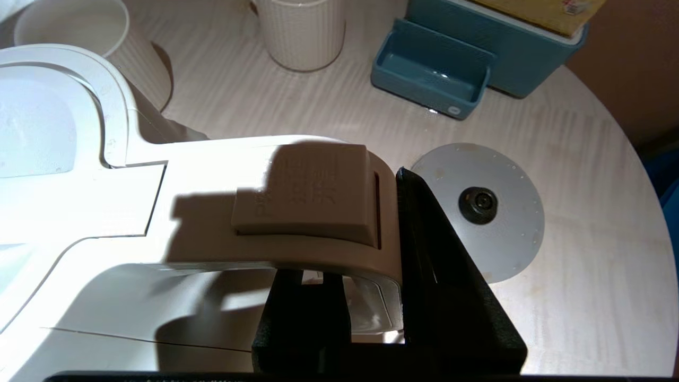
Q1. If you stretched a string from the point at column 287, row 54 straight to the grey base plate located at column 504, row 233, how long would it be in millimeters?
A1. 291

Q2. Let me know the depth of the point at column 287, row 54. Give it in millimeters.
A2. 372

Q3. In terms of distance from the camera, does the grey base plate located at column 504, row 233 exceed the point at column 624, row 68? Yes or no?
A3. no

Q4. which is nearer, the point at column 623, row 112 or the point at column 380, row 105
A4. point at column 380, row 105

Q5. quick q: the point at column 632, row 285 farther from cam than the point at column 620, row 118? Yes or no?
A5. no

Q6. In this image, is the point at column 547, row 294 over 400 millimeters away from the camera? Yes or no?
A6. no

Q7. The point at column 547, row 294 to the point at column 620, row 118, how far in millimeters?
A7. 464

